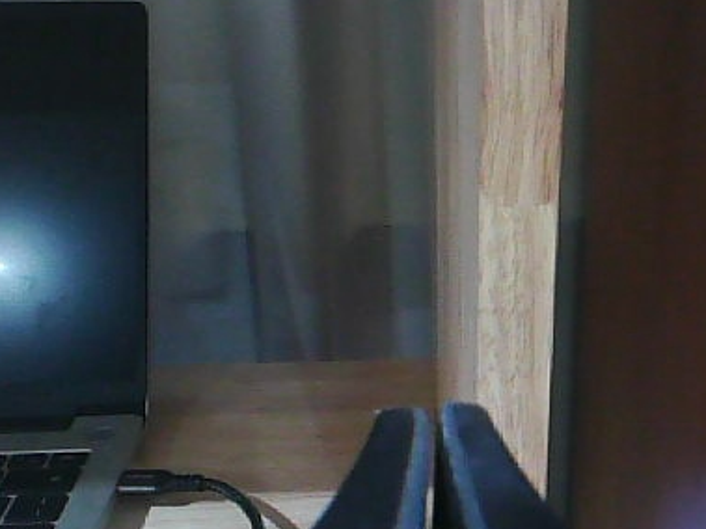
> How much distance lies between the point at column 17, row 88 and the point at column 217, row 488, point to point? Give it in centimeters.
Roughly 22.4 cm
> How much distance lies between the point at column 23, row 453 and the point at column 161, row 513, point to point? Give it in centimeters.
Roughly 8.0 cm
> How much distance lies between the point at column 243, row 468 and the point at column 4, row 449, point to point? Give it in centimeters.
Roughly 11.6 cm
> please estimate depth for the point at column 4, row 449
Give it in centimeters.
Roughly 48.0 cm
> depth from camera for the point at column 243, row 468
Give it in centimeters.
Roughly 48.6 cm
